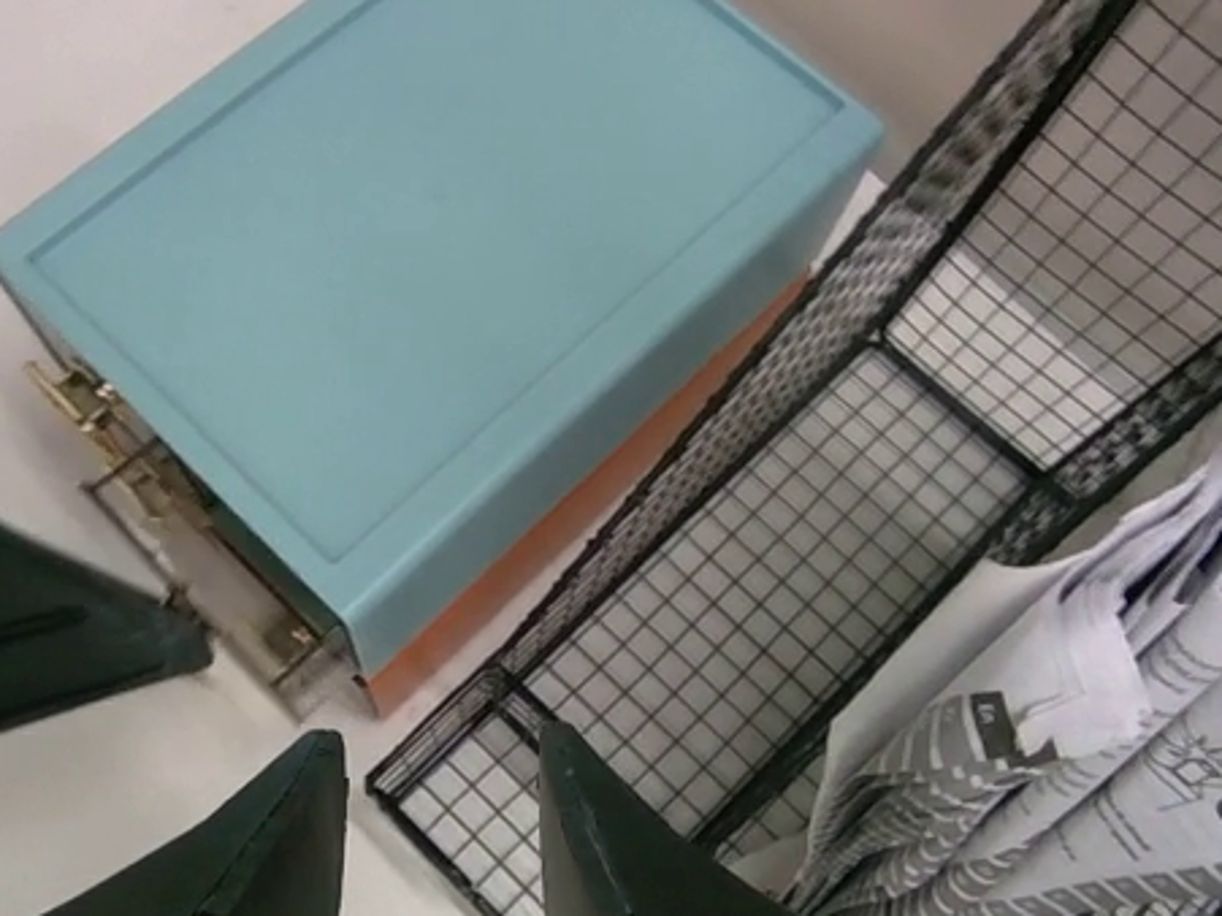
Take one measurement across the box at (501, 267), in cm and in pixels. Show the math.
Physical size ≈ 16.8 cm
Edge pixels: (277, 25), (641, 419)
Size in the image = √((641 - 277)² + (419 - 25)²) = 536 px
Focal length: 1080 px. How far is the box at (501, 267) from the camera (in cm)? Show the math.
Distance = focal length × physical size / size in the image = 1080 × 16.8 / 536 = 33.9 cm
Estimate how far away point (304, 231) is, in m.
0.32
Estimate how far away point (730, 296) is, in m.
0.33
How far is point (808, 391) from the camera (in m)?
0.46
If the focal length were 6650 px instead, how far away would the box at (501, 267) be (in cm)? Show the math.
Distance = focal length × physical size / size in the image = 6650 × 16.8 / 536 = 208.4 cm
